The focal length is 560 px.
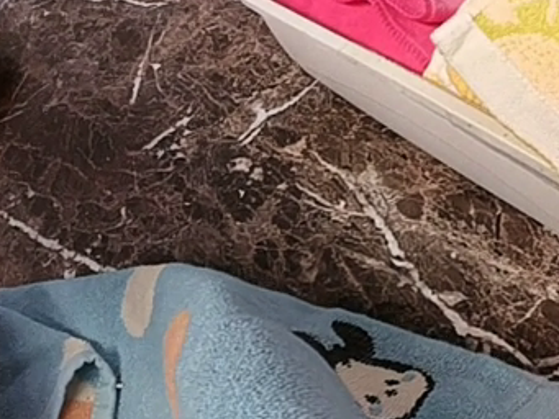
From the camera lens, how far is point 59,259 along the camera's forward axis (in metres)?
0.351

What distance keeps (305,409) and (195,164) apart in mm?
270

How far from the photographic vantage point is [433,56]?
26.1cm

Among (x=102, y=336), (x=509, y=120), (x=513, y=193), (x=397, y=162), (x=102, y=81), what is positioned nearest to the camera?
(x=509, y=120)

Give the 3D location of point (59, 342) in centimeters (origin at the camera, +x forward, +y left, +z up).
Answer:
(29.4, 12.5, -7.2)

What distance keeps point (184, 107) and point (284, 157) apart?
9.8 cm

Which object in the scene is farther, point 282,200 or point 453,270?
point 282,200

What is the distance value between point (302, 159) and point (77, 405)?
19.3 centimetres

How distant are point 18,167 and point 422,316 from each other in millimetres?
329

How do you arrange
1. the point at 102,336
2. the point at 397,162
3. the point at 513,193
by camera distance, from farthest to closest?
1. the point at 397,162
2. the point at 102,336
3. the point at 513,193

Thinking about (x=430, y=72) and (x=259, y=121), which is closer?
(x=430, y=72)

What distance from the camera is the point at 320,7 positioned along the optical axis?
337 millimetres

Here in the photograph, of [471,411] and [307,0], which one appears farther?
[307,0]

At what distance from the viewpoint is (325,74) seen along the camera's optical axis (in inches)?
13.23

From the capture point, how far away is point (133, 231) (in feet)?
1.136

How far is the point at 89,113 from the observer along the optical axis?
1.403ft

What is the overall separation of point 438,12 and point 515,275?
0.148 m

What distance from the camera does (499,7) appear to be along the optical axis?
21.1cm

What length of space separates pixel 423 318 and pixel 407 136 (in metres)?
0.108

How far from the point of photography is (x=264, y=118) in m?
0.371

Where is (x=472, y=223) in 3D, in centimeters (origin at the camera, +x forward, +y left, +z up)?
(28.8, -10.3, -0.7)

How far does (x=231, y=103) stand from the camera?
15.23 inches

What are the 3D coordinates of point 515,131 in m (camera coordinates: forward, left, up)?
(0.193, -0.086, 0.030)
